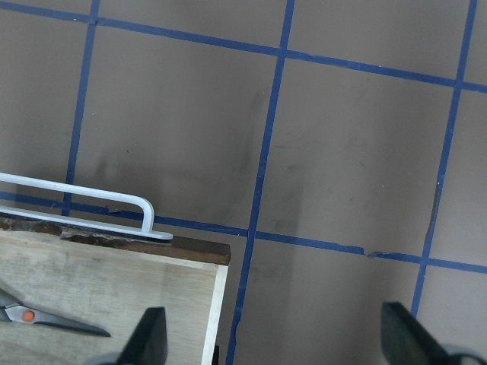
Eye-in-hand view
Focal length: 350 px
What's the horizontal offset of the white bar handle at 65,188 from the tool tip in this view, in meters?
Left by 0.175 meters.
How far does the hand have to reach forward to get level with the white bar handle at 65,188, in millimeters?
159 millimeters.
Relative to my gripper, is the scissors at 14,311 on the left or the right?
Left.
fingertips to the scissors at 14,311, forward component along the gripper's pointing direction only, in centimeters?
17.2 centimeters.
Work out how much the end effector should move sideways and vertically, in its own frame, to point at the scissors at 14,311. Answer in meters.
Left by 0.239 meters, then down by 0.085 meters.
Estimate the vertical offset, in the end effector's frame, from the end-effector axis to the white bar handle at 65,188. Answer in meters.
Up by 0.037 meters.
